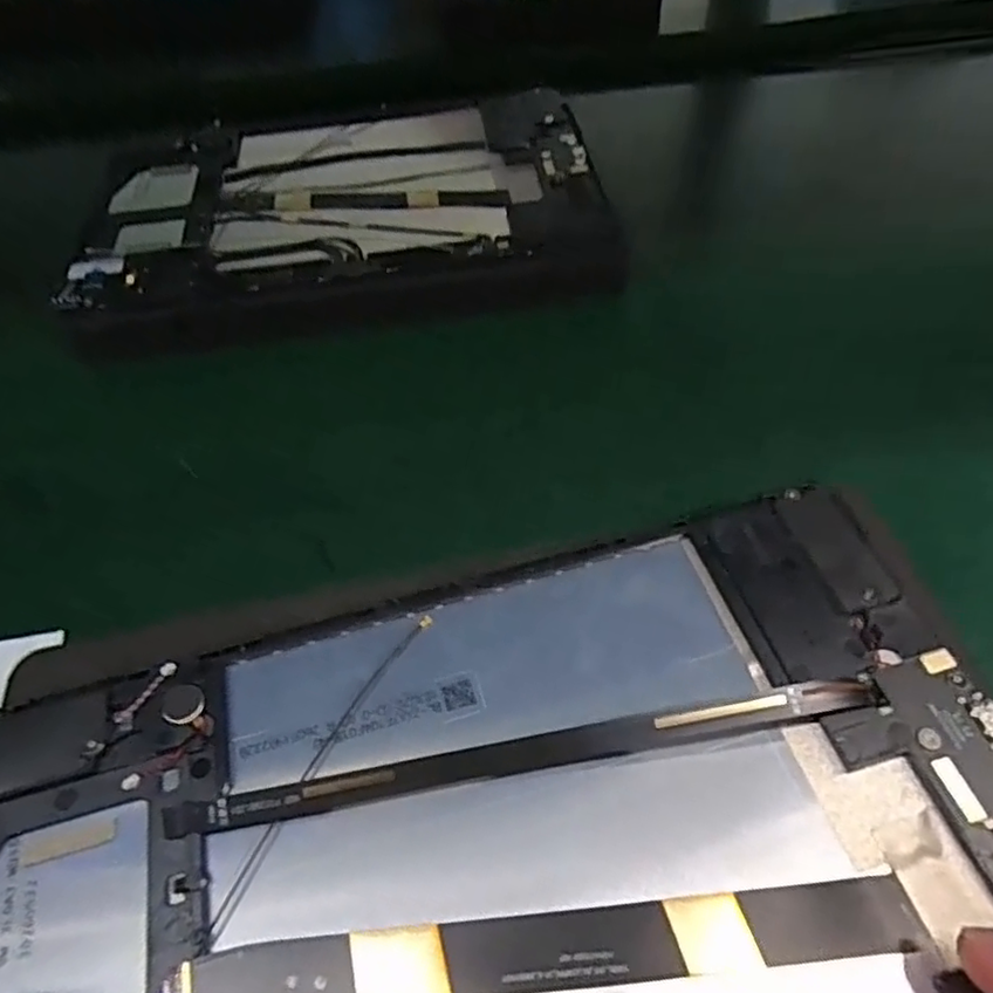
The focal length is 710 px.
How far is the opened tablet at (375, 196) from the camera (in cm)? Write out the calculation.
Endpoints: (50, 302), (627, 244)
Physical size: about 27.9 cm
Size in pixels = sqrt((627 - 50)^2 + (302 - 244)^2) = 580 px
Depth = focal length * physical size / size in pixels = 710 * 27.9 / 580 = 34.2 cm
